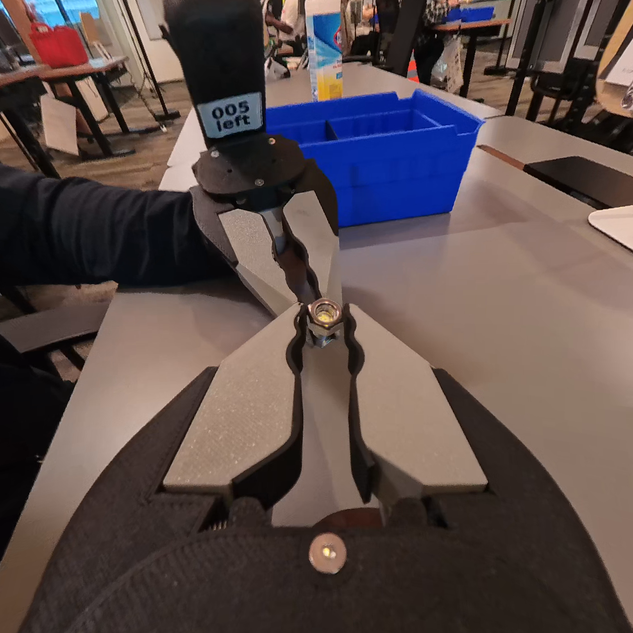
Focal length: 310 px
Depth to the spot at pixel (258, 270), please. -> 18.5 centimeters
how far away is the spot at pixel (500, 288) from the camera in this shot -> 29.9 centimeters
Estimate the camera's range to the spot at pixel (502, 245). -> 35.2 centimeters
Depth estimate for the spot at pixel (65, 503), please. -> 19.2 centimeters
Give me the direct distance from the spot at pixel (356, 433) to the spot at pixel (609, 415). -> 22.3 centimeters
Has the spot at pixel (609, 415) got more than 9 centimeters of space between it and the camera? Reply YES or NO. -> YES
